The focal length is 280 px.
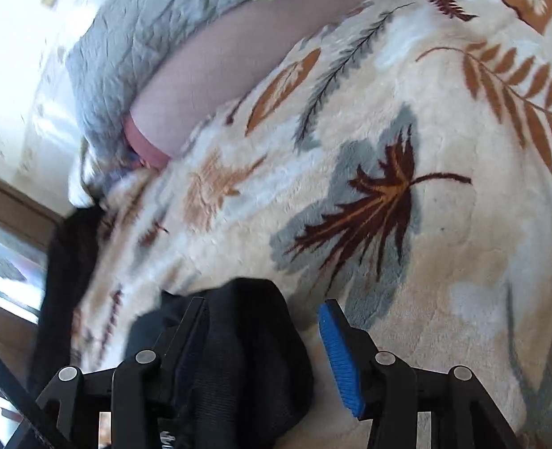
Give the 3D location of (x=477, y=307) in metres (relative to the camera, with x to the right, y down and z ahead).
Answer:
(0.091, 0.036, 0.094)

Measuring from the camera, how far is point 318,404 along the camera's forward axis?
126 millimetres

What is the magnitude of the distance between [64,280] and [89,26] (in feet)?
2.44

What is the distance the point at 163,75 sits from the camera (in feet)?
1.68

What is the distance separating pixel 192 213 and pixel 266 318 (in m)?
0.24

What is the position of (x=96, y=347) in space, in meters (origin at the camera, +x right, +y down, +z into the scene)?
(-0.344, 0.236, 0.405)

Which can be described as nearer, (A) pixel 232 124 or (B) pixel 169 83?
(A) pixel 232 124

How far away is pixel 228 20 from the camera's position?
1.357ft

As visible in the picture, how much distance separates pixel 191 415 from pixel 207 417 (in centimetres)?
1.4

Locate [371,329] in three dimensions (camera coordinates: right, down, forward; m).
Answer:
(0.051, 0.055, 0.131)

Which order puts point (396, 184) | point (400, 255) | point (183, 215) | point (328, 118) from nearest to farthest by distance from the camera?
point (400, 255), point (396, 184), point (328, 118), point (183, 215)

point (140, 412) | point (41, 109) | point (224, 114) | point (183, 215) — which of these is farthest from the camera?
point (41, 109)

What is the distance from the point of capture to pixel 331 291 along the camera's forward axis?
6.38 inches

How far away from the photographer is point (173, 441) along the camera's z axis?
0.406ft

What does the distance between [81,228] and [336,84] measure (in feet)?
2.84

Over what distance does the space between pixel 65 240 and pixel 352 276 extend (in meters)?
0.83

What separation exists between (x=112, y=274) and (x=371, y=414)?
577mm

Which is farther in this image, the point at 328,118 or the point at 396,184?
the point at 328,118

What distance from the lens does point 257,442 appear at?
0.379 feet

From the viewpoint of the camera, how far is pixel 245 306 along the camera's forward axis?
0.15m

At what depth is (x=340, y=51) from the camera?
29.3 centimetres

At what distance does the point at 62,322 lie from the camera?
54.5 centimetres

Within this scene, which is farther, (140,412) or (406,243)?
(406,243)
